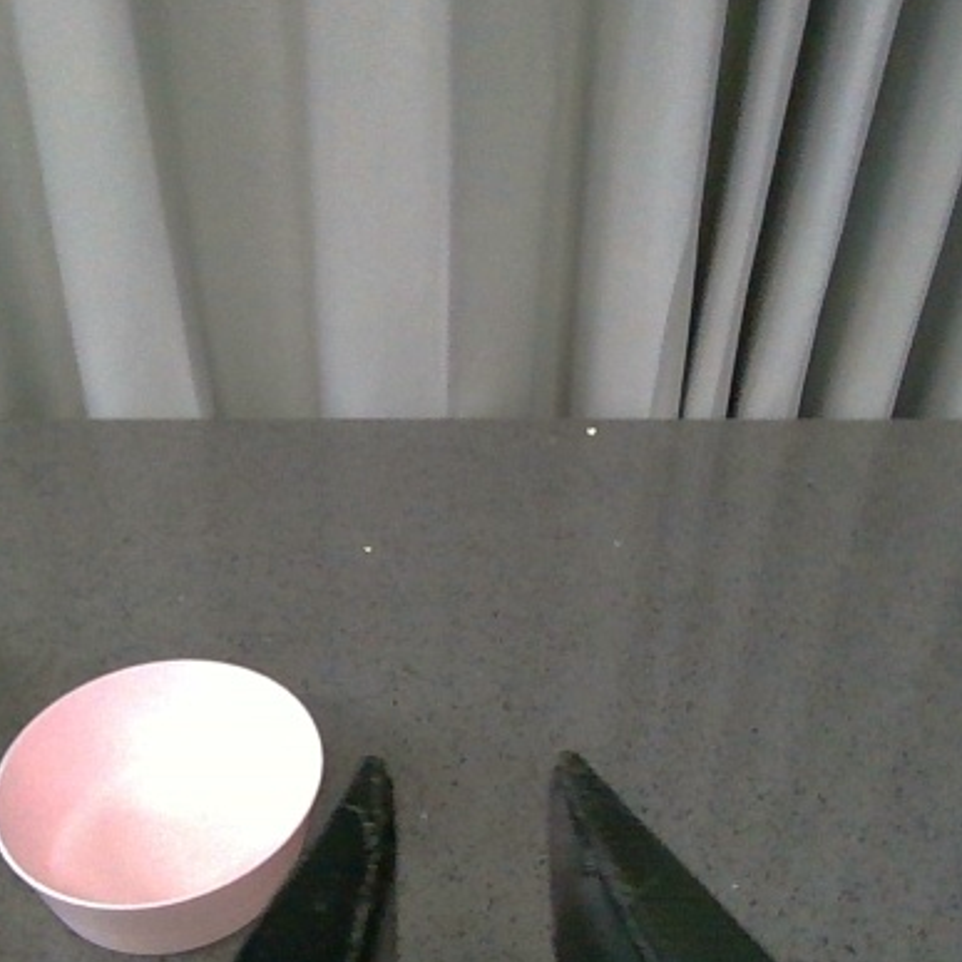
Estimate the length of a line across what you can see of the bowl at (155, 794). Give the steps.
Real size ≈ 12.2 cm
Opposite edges: (52, 910), (279, 683)
Apparent size = √((279 − 52)² + (910 − 683)²) = 321 px
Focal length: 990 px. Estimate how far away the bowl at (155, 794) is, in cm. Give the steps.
Distance = focal length × real size ÷ apparent size = 990 × 12.2 ÷ 321 = 37.6 cm
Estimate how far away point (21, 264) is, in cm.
68.0
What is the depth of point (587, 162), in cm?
62.2
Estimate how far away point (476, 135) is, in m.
0.60
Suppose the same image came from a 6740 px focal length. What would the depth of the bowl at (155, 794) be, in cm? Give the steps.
Distance = focal length × real size ÷ apparent size = 6740 × 12.2 ÷ 321 = 256.2 cm
